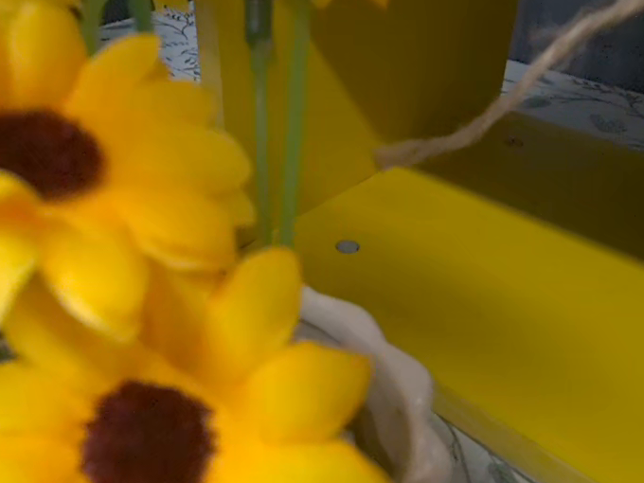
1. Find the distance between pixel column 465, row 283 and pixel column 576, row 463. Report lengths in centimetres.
8.5
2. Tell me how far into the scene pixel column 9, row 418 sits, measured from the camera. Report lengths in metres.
0.071
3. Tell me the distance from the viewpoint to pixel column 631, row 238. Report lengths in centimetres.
28.2
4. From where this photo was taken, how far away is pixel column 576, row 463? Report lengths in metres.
0.188
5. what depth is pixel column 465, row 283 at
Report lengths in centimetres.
25.8
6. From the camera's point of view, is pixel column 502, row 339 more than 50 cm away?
No
